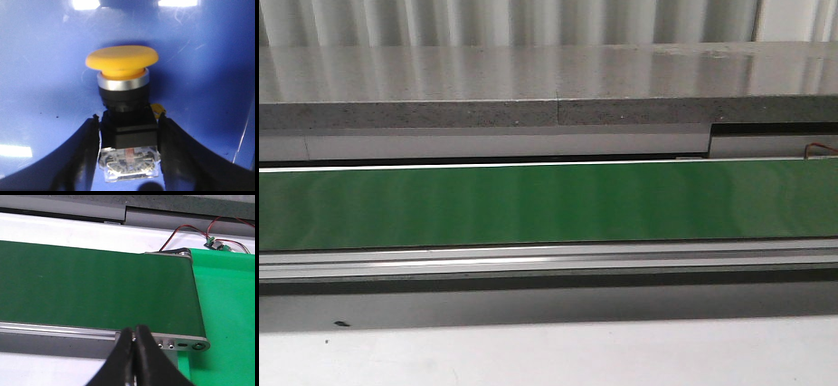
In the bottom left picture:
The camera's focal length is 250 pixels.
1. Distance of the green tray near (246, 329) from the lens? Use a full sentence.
The green tray near (246, 329) lies at roughly 15.4 in from the camera.
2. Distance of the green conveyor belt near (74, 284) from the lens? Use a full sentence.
The green conveyor belt near (74, 284) lies at roughly 13.4 in from the camera.
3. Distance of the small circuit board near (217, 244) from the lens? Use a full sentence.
The small circuit board near (217, 244) lies at roughly 20.6 in from the camera.
